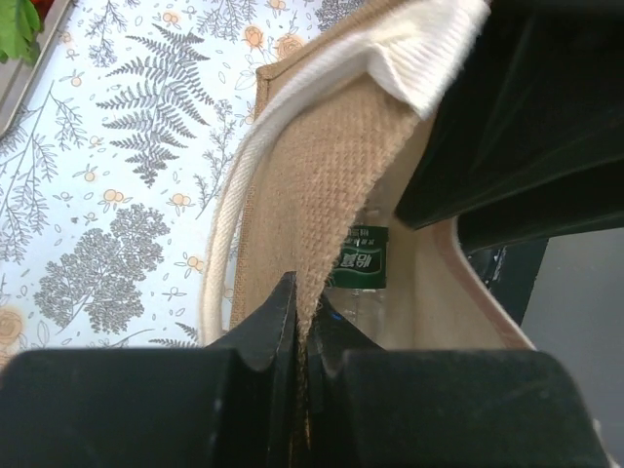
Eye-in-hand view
<question>Has pixel (175, 46) got more than 0.2 m of space between it and the camera?</question>
<answer>Yes.</answer>
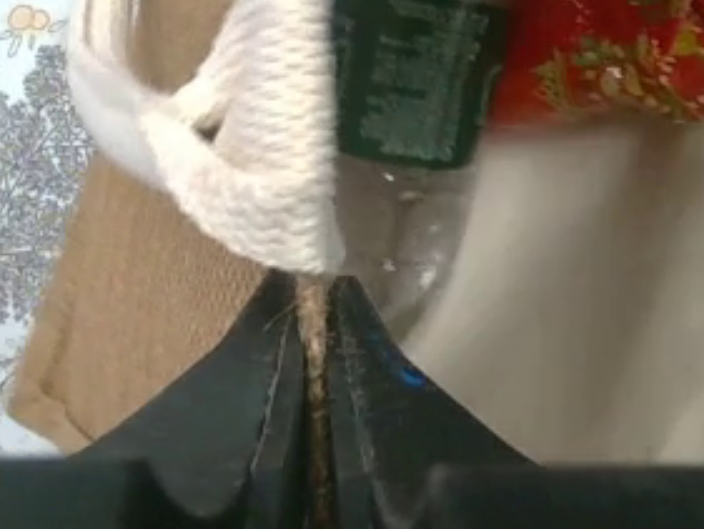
<question>Has pixel (645, 61) got more than 0.14 m of space between it and the camera?</question>
<answer>Yes.</answer>
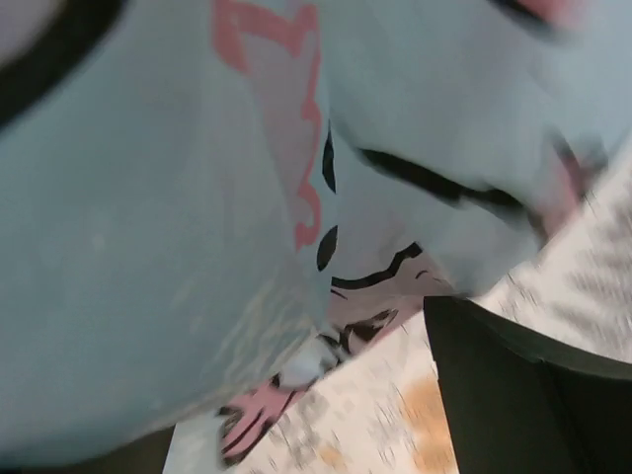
<question>Has pixel (477, 412) got more than 0.2 m of space between it and the camera?</question>
<answer>No.</answer>
